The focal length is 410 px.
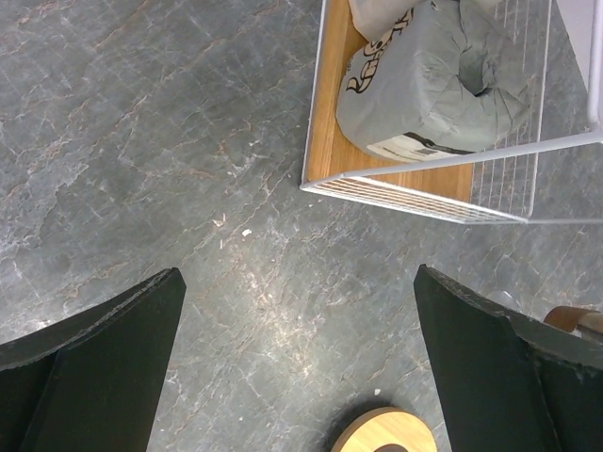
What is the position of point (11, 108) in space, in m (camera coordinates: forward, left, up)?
(0.276, 0.198, 0.080)

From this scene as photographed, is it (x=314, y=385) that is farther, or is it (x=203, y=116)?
(x=314, y=385)

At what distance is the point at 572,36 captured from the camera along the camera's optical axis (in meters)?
0.53

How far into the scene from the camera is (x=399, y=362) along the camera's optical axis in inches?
16.01

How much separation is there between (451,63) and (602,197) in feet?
1.37

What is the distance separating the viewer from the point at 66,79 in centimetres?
29.0

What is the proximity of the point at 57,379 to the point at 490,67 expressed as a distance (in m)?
0.32

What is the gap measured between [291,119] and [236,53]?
0.07 meters

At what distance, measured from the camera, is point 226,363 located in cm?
33.6

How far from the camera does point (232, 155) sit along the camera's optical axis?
0.34 metres

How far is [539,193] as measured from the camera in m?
0.50

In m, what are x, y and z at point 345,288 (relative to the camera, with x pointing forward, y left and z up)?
(0.382, -0.041, -0.059)

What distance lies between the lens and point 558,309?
1.269 feet

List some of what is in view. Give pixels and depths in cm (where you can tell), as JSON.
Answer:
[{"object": "grey packet", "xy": [434, 84], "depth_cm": 26.7}, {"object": "white wire rack", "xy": [425, 202]}]

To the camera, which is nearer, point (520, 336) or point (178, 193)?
point (520, 336)

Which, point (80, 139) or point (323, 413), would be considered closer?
point (80, 139)

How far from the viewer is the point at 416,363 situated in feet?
1.37

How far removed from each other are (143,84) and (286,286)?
7.89 inches
